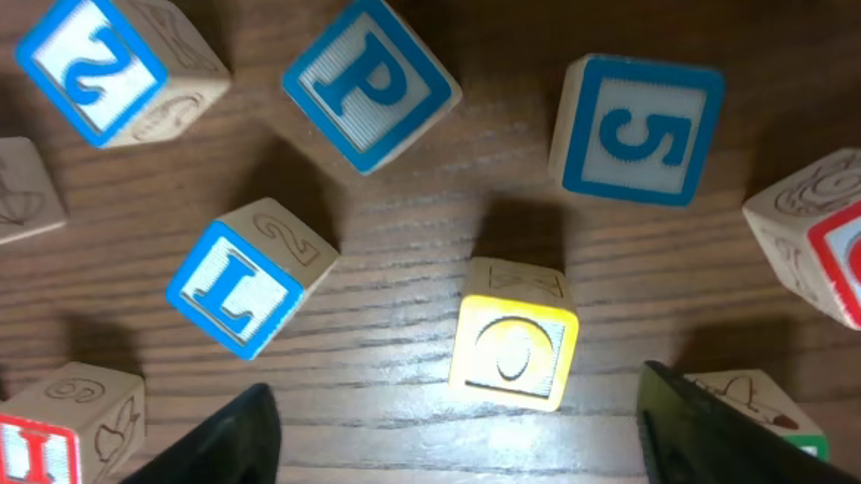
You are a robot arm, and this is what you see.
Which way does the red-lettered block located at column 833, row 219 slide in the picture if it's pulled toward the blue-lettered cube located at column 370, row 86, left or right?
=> left
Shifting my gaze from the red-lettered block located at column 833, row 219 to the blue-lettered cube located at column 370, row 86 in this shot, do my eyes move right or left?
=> left
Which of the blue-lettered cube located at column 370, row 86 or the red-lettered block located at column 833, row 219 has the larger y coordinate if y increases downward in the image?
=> the red-lettered block
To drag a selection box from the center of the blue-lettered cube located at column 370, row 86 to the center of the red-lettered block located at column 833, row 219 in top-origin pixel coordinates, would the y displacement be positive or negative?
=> positive
